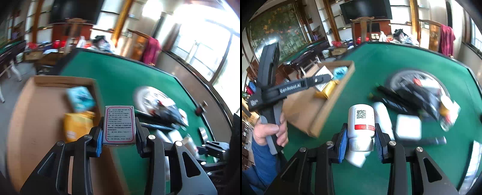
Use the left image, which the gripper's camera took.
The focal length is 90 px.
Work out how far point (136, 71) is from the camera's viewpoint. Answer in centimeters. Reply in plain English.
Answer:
Measured from the camera, point (136, 71) is 51.4 cm away.
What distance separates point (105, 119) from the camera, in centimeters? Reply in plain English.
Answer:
Looking through the camera, point (105, 119) is about 9.7 cm away.
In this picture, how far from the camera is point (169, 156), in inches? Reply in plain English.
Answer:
In camera coordinates, point (169, 156) has a depth of 2.4 in.
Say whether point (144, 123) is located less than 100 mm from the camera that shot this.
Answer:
nope
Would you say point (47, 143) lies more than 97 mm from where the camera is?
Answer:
yep
